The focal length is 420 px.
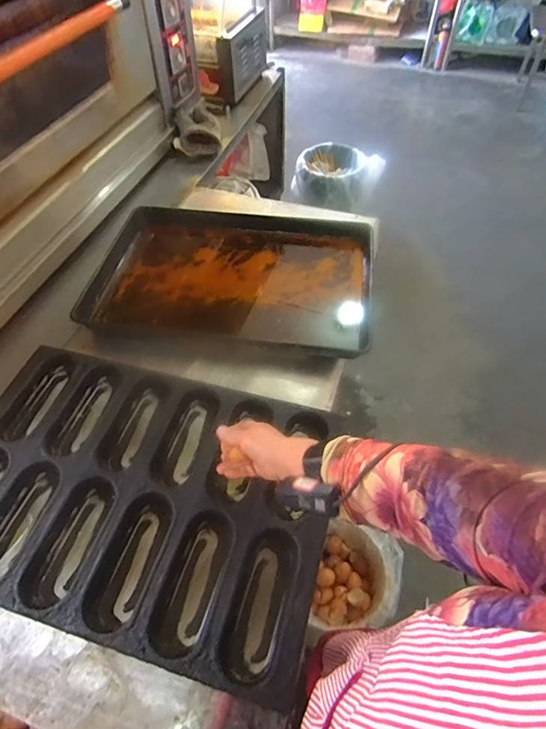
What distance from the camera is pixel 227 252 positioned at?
1.023m

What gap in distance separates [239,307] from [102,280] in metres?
0.334

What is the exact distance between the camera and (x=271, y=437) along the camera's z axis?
56.1 centimetres

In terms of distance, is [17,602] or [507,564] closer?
[507,564]

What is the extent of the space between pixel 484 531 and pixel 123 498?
20.15 inches

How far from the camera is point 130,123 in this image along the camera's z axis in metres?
1.193

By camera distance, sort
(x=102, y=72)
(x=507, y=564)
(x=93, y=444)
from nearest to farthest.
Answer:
(x=507, y=564) < (x=93, y=444) < (x=102, y=72)

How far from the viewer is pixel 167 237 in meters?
1.063

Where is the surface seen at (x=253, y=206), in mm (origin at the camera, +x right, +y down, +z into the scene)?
(-53, -434, 1167)

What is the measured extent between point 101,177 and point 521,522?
48.24 inches

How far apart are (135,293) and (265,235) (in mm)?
362

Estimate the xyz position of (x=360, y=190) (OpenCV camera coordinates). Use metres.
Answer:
(0.420, -0.830, 2.021)

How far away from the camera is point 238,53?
159.6cm

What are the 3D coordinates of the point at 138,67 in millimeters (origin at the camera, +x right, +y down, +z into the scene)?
(-371, -820, 1170)

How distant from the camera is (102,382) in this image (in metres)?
0.818

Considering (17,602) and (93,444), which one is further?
(93,444)

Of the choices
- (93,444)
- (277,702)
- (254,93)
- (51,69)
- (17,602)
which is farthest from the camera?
(254,93)

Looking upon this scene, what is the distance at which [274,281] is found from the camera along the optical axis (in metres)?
0.965

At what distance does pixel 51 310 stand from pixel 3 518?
558 mm

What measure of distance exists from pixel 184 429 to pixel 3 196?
0.624 m

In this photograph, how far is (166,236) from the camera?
106.6 centimetres

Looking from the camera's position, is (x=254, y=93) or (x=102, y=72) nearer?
(x=102, y=72)

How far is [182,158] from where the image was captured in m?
1.371
